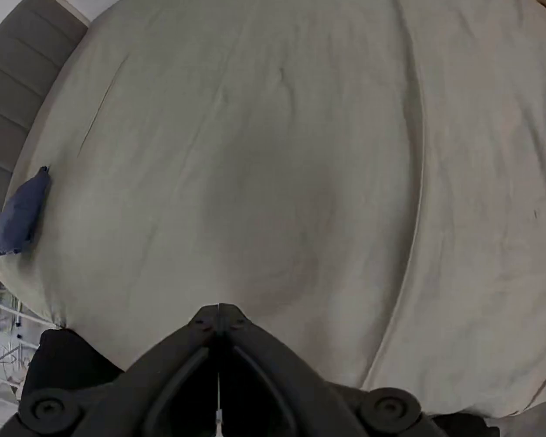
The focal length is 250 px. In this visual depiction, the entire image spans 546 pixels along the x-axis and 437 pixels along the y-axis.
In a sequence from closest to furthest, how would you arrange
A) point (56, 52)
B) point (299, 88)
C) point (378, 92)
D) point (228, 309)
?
point (228, 309) < point (378, 92) < point (299, 88) < point (56, 52)

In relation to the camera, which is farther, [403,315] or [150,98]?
[150,98]

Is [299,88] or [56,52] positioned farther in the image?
[56,52]

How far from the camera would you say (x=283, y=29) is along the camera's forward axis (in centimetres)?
25.8

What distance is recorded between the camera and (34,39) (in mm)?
446

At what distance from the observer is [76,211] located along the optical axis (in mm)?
286

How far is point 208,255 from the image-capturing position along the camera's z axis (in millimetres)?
211

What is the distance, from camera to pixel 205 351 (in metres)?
0.08

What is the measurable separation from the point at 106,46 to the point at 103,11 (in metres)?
0.61

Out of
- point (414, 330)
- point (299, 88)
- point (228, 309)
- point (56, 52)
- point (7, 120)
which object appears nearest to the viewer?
point (228, 309)

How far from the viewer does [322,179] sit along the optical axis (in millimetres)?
200

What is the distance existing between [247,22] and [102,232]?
35.5 cm

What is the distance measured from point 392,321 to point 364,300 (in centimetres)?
2.7

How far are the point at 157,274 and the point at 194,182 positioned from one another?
0.326 feet

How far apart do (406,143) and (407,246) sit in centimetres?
8.4

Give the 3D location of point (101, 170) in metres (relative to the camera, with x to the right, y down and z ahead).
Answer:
(-0.243, -0.069, 0.289)

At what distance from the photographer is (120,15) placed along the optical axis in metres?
0.51

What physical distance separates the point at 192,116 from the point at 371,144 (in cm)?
19.6

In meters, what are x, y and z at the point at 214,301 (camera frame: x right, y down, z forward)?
(-0.047, 0.071, 0.198)

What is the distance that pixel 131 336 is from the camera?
0.689 ft

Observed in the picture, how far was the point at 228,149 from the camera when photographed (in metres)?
0.23

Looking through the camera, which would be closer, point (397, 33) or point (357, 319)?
point (357, 319)

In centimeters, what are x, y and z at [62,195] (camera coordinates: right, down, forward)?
(-35.1, -3.6, 31.1)
